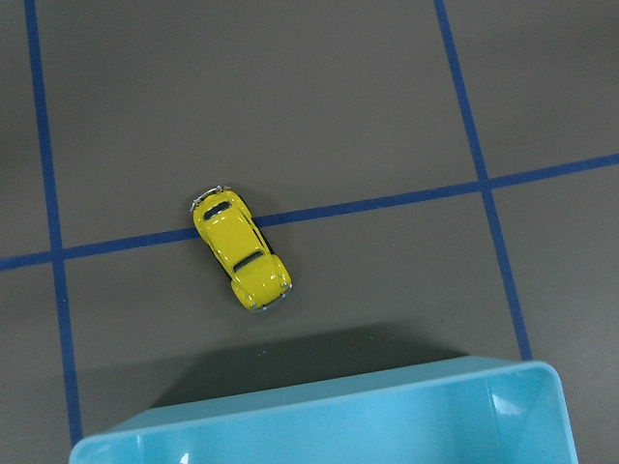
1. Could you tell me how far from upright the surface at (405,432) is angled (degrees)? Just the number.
90
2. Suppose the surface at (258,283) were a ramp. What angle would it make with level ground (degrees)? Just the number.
20
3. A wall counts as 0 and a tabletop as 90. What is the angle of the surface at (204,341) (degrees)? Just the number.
90
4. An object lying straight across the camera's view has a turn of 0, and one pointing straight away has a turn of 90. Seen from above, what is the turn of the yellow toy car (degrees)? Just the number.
59
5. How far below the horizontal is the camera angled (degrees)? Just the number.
83
